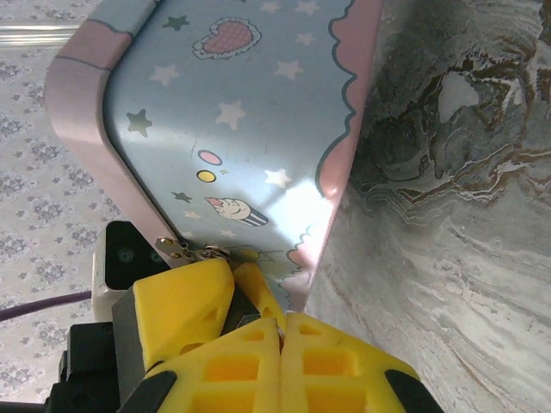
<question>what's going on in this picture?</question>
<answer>a yellow gripper is up against the metal clasp area of a pastel pink and blue case decorated with stars, with a grey marbled surface on the right.</answer>
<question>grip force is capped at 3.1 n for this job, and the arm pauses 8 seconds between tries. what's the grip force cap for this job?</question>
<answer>the grip force is capped at 3.1 n.</answer>
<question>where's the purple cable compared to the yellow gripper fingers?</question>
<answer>the purple cable is to the left of the yellow gripper fingers.</answer>
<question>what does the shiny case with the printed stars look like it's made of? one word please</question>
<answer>metal</answer>
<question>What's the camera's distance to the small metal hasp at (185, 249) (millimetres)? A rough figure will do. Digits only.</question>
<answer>131</answer>
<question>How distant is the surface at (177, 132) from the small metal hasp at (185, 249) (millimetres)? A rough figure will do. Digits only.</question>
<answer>66</answer>
